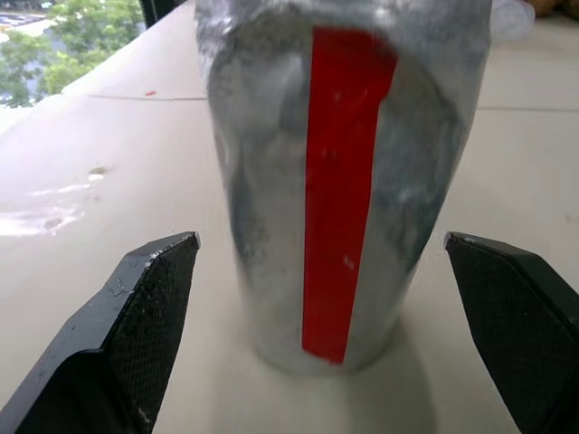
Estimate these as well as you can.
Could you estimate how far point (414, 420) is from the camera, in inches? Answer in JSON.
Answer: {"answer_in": 3.8}
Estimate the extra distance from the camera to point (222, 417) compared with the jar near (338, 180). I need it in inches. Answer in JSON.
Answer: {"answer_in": 1.3}
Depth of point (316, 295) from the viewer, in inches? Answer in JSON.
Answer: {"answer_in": 3.2}
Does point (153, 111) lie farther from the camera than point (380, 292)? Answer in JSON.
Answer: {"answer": true}
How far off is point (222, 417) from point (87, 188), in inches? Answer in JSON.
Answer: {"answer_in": 5.6}
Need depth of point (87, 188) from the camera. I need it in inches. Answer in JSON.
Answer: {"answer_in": 7.3}
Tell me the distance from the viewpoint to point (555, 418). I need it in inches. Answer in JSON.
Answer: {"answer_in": 2.4}
